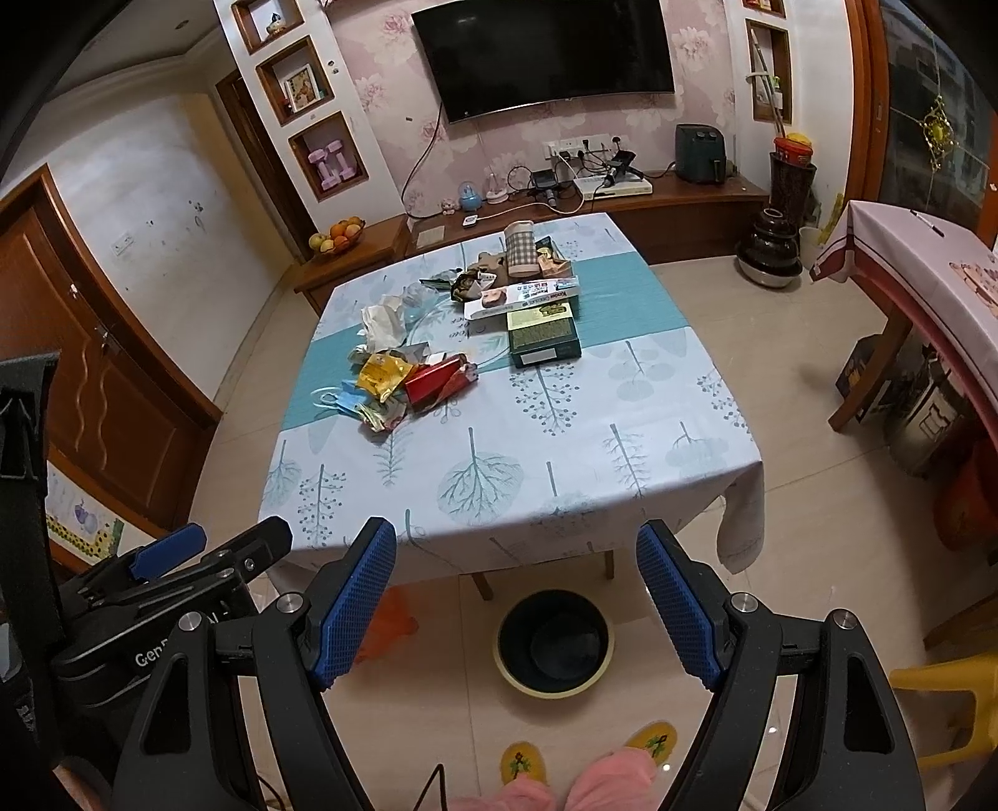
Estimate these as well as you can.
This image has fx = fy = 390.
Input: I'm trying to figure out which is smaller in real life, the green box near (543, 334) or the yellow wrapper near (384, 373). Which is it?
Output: yellow wrapper
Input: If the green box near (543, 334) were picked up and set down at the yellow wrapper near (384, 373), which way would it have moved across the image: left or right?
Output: left
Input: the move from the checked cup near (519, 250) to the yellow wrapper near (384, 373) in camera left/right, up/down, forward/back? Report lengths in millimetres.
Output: 183 to the left, 215 down, 86 back
